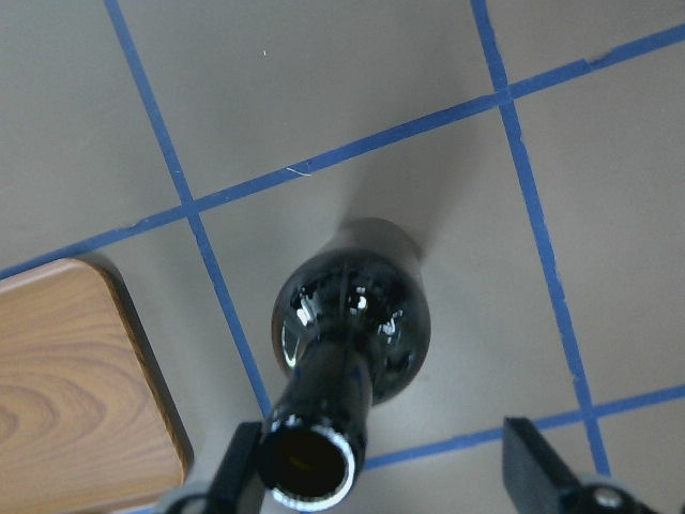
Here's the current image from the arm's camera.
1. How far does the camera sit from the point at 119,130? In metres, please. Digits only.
0.380
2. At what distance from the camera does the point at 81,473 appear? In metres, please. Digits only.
0.451
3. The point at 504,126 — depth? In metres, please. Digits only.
0.341
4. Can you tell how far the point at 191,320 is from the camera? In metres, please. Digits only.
0.405
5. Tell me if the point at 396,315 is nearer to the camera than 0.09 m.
No
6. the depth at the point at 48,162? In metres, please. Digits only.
0.394
